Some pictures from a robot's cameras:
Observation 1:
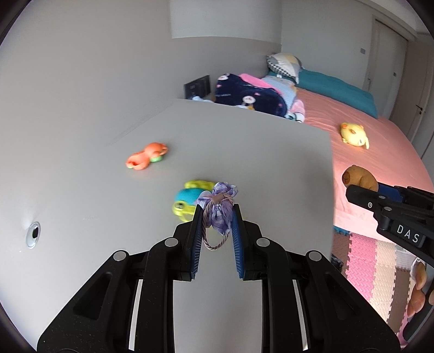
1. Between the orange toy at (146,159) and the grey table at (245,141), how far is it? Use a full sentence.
The real-world distance between the grey table at (245,141) and the orange toy at (146,159) is approximately 0.195 meters.
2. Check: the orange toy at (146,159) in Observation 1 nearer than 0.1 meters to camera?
No
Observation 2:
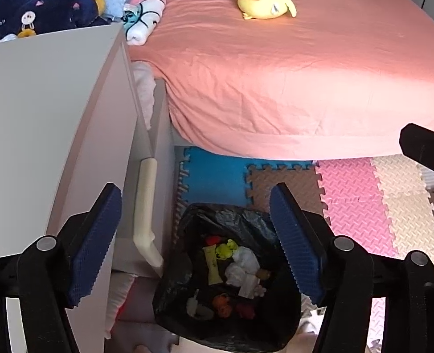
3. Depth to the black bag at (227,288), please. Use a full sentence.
The distance from the camera to the black bag at (227,288) comes out to 0.824 meters.
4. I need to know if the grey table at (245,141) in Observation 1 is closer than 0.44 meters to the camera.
Yes
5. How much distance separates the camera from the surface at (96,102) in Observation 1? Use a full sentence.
Relative to the camera, the surface at (96,102) in Observation 1 sits at a depth of 0.284 meters.
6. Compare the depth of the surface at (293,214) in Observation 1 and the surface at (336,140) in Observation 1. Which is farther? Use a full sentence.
Between the surface at (293,214) in Observation 1 and the surface at (336,140) in Observation 1, the object deeper in the scene is the surface at (336,140) in Observation 1.
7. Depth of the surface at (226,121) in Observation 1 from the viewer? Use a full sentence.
The depth of the surface at (226,121) in Observation 1 is 0.398 meters.
